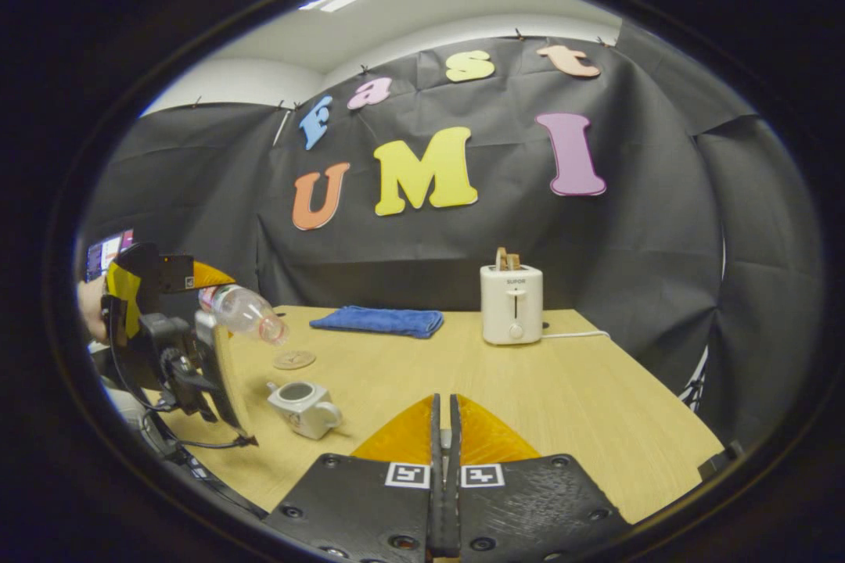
Suppose the fingers open to 300 mm. Is the white toaster near [510, 303] narrow enough to slip between them? Return a boolean. True
Going by the photo, to move the white toaster near [510, 303] to where the white teapot near [302, 407] is, would you go right or left? Left.
For the folded blue cloth near [378, 321], the stationary target, which direction must the white toaster near [510, 303] be moved horizontally in the image? Left.
The white teapot near [302, 407] is fixed. To meet it, should the white toaster near [510, 303] go farther from the camera or closer to the camera? Reply with one of those two words. Closer.
Which is it in the photo: is the folded blue cloth near [378, 321] up or down from the white teapot near [302, 407]? Up.
